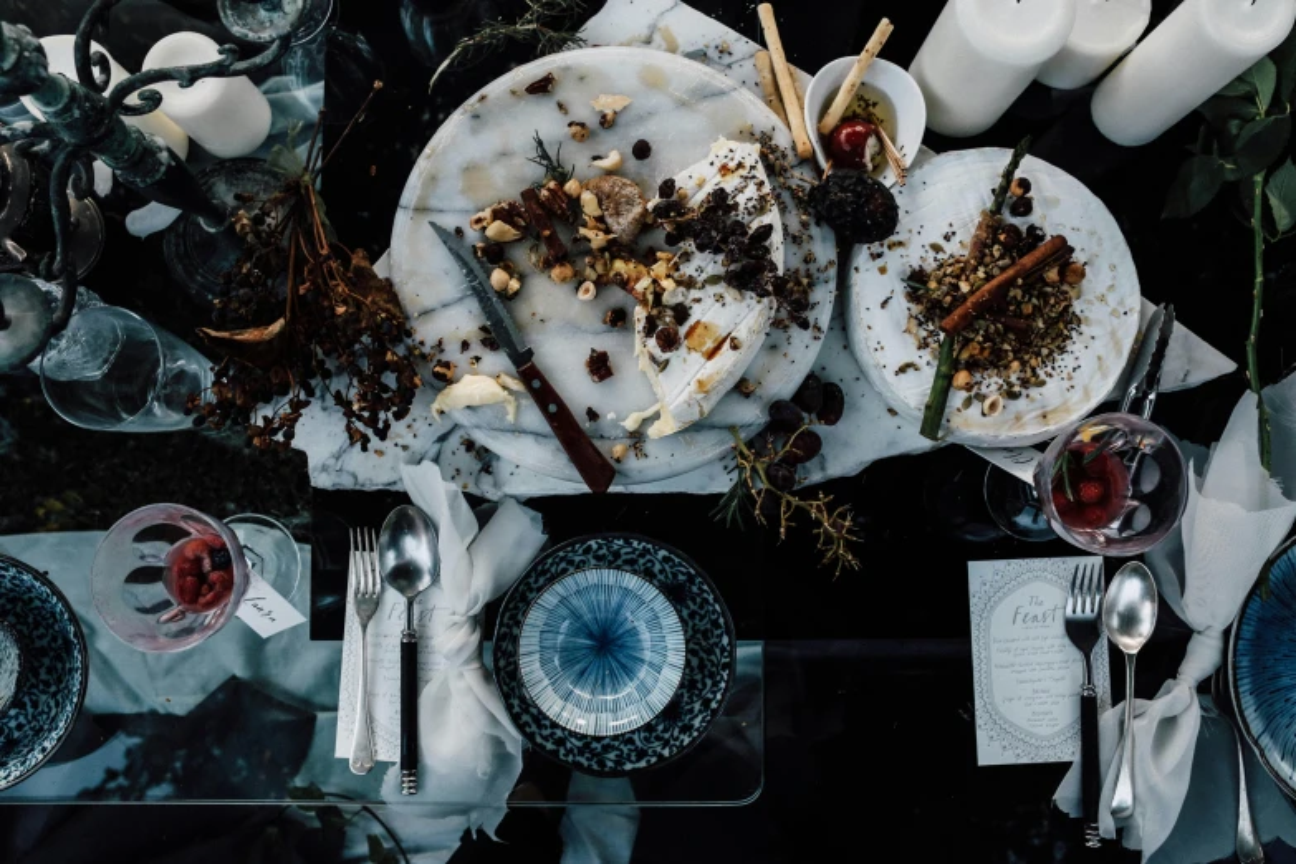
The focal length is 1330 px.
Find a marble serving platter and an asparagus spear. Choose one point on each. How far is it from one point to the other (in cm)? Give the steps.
Marble serving platter: pixel (556, 310), depth: about 95.7 cm
Asparagus spear: pixel (949, 341), depth: about 92.9 cm
Offset in the image plane: about 27.8 cm
Depth offset = 95.7 - 92.9 = 2.8 cm
Total distance = sqrt(offset in the image plane^2 + depth offset^2) = sqrt(27.8^2 + 2.8^2) = 27.9 cm
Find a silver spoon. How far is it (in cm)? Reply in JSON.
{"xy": [408, 581], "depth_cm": 96.9}
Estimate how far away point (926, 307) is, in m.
0.940
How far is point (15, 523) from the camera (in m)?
1.015
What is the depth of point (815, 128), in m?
0.935
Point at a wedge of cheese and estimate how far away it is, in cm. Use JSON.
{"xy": [710, 298], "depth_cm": 92.2}
